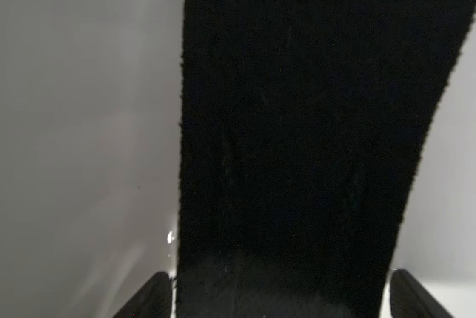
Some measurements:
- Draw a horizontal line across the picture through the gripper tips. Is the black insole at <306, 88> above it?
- Yes.
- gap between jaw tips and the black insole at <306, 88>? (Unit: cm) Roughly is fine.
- Approximately 6 centimetres.
